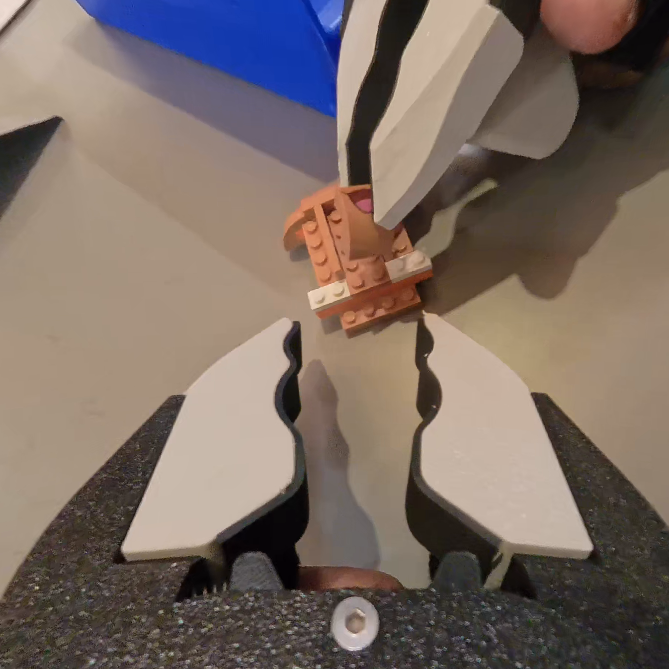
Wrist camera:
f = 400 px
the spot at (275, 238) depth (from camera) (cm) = 19.7
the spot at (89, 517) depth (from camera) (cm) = 6.8
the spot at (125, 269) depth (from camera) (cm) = 22.0
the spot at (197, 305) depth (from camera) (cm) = 19.6
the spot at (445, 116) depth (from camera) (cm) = 9.9
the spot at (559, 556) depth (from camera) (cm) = 5.8
